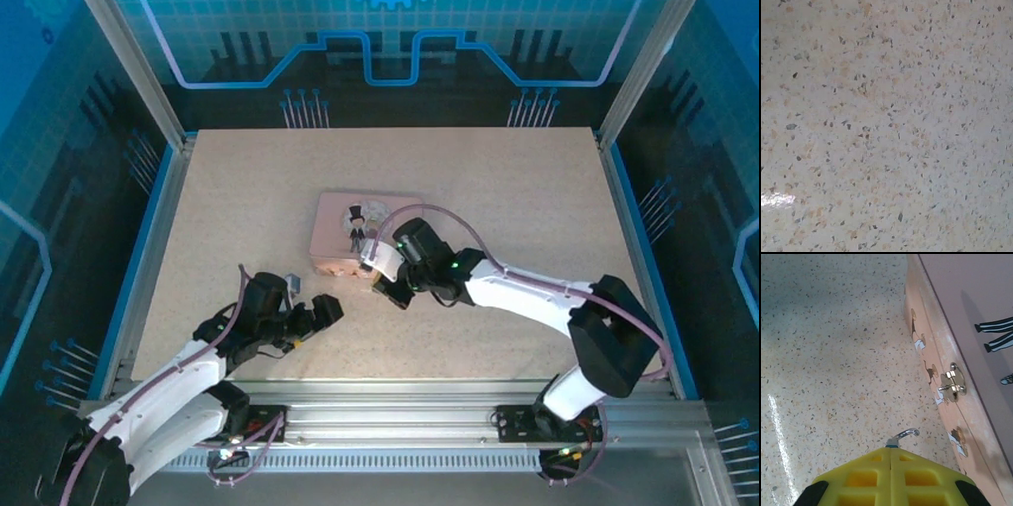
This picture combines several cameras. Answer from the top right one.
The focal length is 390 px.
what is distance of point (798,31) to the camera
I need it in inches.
Approx. 5.6 inches
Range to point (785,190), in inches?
Approx. 6.0 inches
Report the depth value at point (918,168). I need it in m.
Approx. 0.212 metres
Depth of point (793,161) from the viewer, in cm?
Approx. 15.3 centimetres
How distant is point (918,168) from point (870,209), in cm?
Approx. 3.7 centimetres
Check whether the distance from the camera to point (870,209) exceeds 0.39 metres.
Nope
